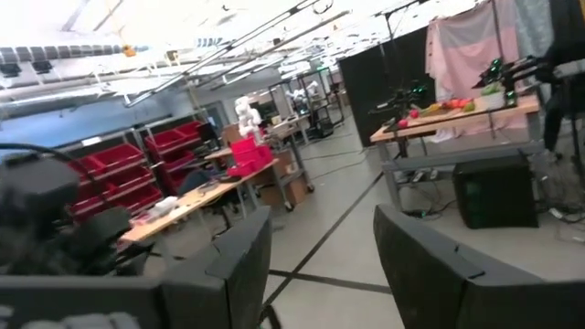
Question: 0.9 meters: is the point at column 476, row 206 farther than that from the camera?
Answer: Yes

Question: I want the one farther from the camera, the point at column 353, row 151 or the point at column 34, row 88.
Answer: It would be the point at column 353, row 151.

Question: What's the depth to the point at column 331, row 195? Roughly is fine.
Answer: About 3.9 meters.

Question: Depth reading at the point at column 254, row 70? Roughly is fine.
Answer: I'd say 5.3 meters.

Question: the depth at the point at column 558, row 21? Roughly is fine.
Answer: It's roughly 2.0 meters from the lens.

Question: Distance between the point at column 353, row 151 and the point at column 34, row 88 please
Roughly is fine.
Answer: Approximately 4.8 meters.

